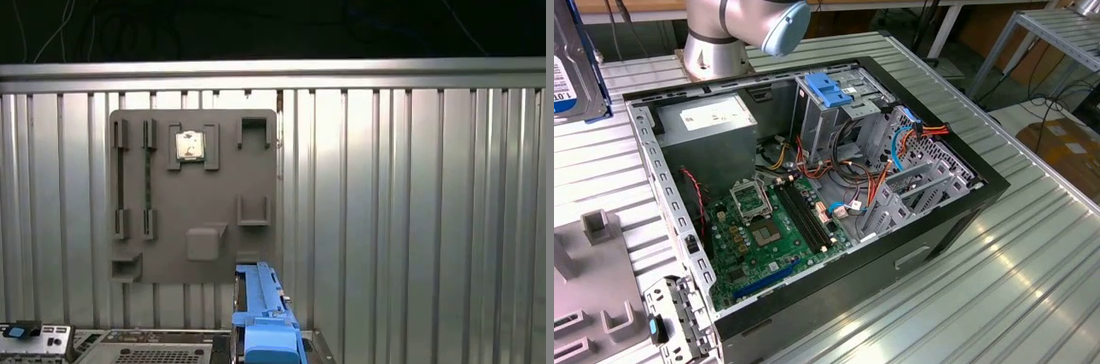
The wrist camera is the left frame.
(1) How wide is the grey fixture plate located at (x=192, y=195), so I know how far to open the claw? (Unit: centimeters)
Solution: 20.6 cm.
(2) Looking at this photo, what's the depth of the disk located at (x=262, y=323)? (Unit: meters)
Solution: 0.135 m.
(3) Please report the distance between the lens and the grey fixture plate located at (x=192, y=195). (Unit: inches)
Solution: 18.4 in.
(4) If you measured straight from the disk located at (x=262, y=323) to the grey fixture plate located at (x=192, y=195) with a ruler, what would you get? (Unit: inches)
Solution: 13.6 in.
